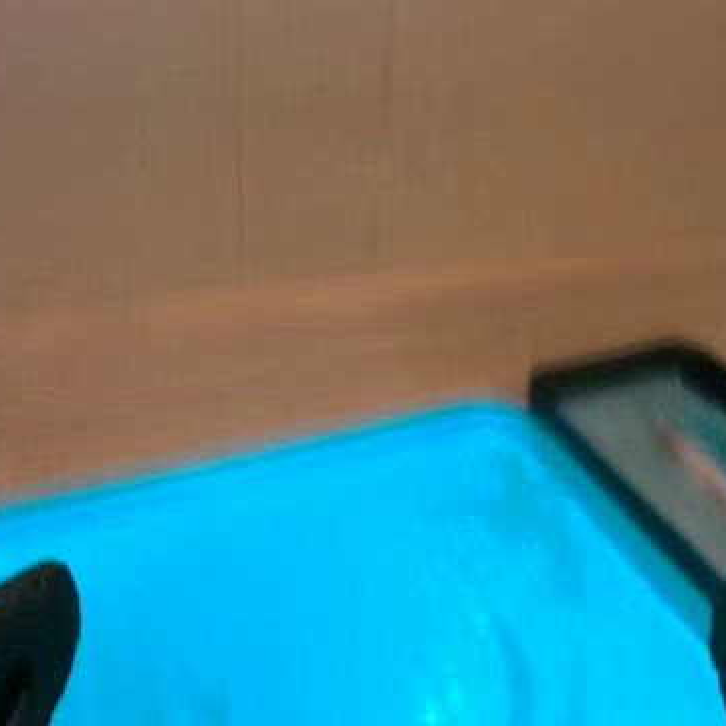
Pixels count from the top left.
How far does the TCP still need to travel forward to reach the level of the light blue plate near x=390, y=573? 0.215 meters.
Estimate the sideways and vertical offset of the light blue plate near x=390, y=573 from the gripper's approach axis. Left: 0.003 meters, then down: 0.202 meters.
